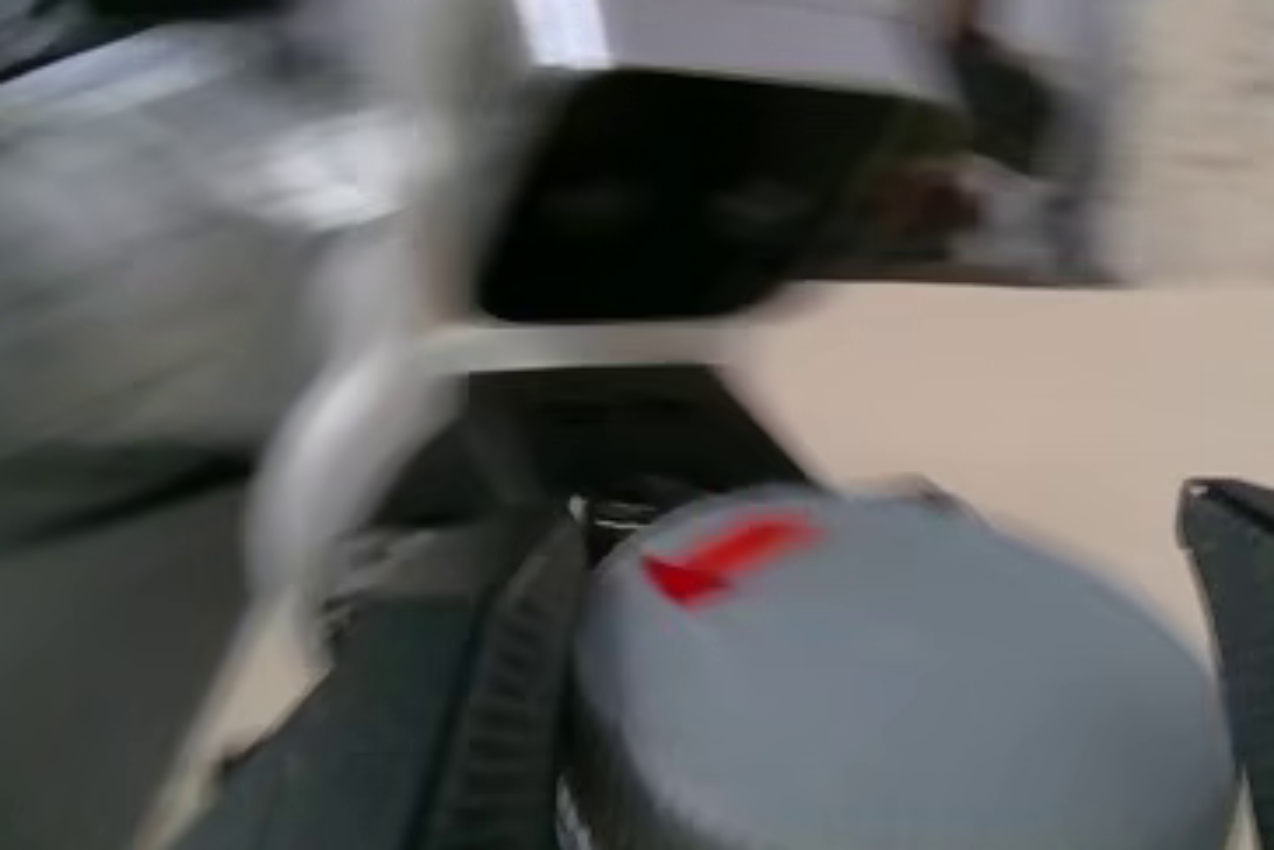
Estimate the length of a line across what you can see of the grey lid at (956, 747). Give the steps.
True size ≈ 4.2 cm
Edge pixels: (582, 715), (1234, 771)
Apparent size = sqrt((1234 - 582)^2 + (771 - 715)^2) = 654 px
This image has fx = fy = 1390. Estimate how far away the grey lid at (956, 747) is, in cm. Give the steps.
Distance = focal length * true size / apparent size = 1390 * 4.2 / 654 = 8.9 cm
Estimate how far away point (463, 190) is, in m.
0.124
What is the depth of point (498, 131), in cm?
11.6
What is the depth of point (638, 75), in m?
0.111
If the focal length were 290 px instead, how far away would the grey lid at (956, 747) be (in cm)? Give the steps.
Distance = focal length * true size / apparent size = 290 * 4.2 / 654 = 1.9 cm
